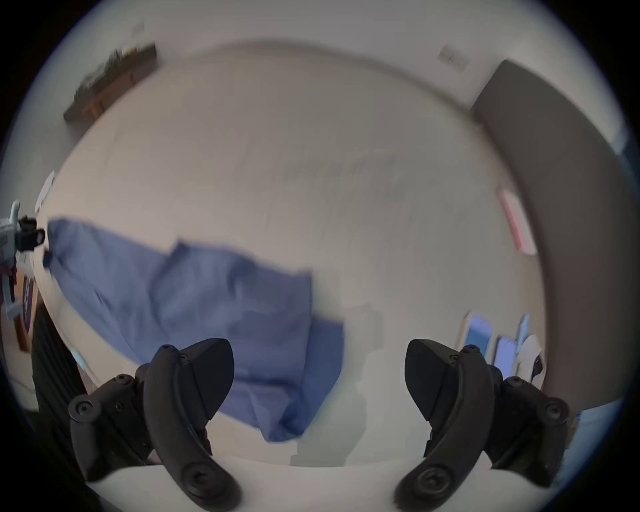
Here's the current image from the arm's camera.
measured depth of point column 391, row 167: 30.5 cm
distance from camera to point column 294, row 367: 18.6 cm
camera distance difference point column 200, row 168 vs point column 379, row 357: 4.1 cm
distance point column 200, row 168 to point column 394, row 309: 36.0 cm
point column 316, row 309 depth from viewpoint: 21.0 cm
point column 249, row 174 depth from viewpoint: 25.3 cm
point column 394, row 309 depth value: 22.4 cm
